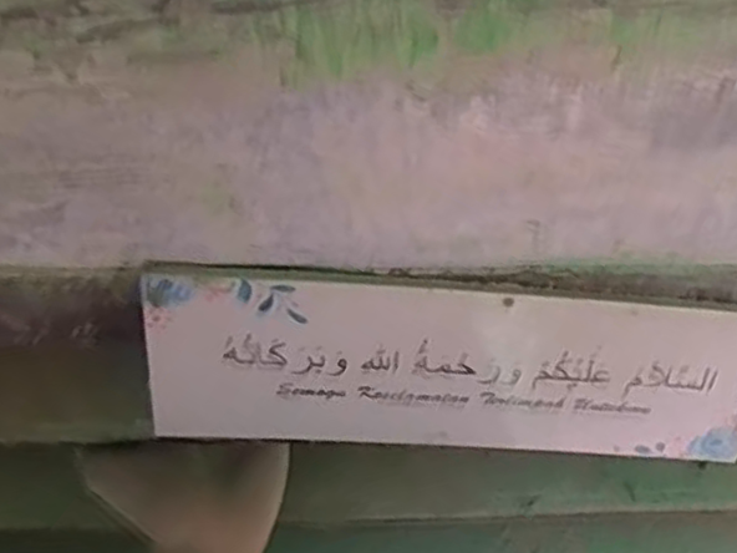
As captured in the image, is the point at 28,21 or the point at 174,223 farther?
the point at 174,223

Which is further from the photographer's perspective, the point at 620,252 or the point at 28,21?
the point at 620,252

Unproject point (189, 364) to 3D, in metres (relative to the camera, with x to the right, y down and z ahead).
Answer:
(-0.081, 0.040, 0.385)

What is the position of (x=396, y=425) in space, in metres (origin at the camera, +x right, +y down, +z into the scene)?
(0.014, 0.074, 0.415)

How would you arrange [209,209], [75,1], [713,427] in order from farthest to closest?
[713,427], [209,209], [75,1]

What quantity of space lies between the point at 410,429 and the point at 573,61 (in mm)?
198

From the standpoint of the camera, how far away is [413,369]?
393 mm

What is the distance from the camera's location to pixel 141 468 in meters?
0.443

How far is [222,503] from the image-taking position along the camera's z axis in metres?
0.442

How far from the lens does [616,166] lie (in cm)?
33.3

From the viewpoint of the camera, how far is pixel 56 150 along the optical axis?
32.5 centimetres

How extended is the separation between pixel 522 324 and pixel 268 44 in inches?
6.53

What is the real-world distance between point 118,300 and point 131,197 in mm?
57

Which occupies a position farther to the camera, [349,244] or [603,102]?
[349,244]

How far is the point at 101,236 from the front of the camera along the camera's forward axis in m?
0.353

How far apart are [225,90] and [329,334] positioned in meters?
0.121

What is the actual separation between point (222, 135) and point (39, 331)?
13.3 cm

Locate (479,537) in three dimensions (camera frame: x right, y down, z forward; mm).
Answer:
(70, 163, 520)

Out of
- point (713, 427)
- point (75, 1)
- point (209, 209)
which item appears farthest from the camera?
point (713, 427)

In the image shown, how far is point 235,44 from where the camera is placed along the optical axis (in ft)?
0.990

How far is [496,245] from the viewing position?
0.359 metres

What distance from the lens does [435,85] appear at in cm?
31.2

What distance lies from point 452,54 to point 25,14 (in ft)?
0.487
